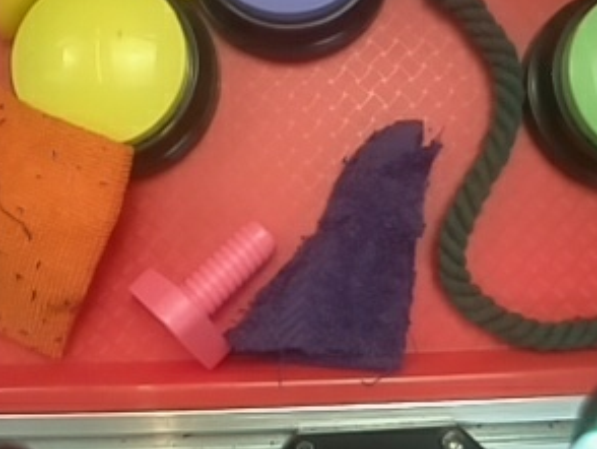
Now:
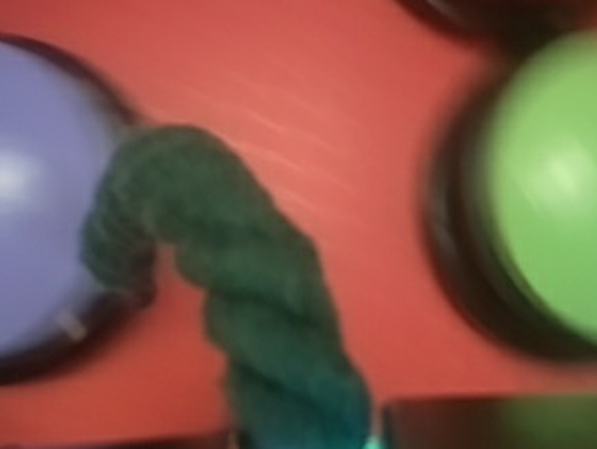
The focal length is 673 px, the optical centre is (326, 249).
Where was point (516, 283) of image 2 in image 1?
[568, 103]
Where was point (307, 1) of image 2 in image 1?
out of view
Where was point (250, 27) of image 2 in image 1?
out of view
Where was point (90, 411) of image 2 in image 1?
[301, 95]
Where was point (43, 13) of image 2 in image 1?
out of view
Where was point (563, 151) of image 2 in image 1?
out of view
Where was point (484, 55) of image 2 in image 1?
out of view
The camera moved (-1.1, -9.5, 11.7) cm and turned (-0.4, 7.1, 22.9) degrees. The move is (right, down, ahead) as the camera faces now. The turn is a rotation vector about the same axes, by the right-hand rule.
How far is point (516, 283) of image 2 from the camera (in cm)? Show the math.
Same point in image 1: (568, 103)
Lens distortion: small
Corrected for the turn = (568, 103) rotated by (0.4, -7.1, -22.9) degrees = (406, 38)
Shift in y = 38 − 283 = -245 px
Pixels from centre = 38 − 249 = -211 px
Depth = (focal length × move down − pixels from centre × move ahead) ÷ shift = (673 × (-9.5) − (-211) × 11.7) ÷ (-245) = (-6393.5 − (-2468.7)) ÷ (-245) = -3924.8 ÷ (-245) = 16.0 cm
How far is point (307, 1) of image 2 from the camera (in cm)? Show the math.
Same point in image 1: out of view, so can't triangulate
Estimated depth ≈ 18.3 cm
